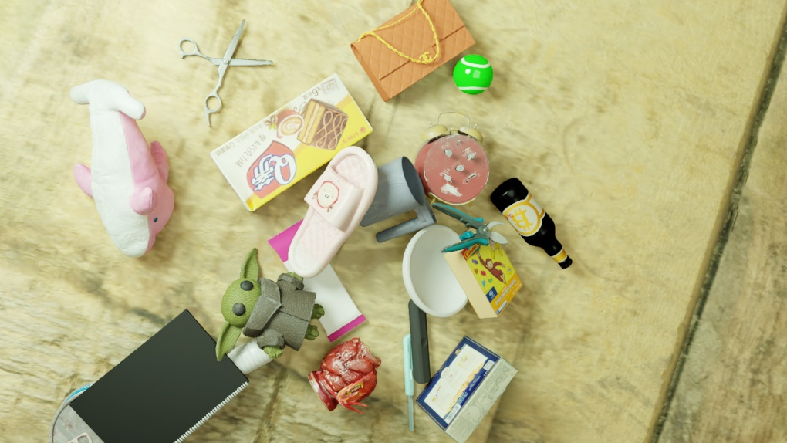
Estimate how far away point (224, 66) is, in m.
1.080
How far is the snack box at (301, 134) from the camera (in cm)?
109.5
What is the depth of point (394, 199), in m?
1.073
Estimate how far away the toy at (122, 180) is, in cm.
101.5
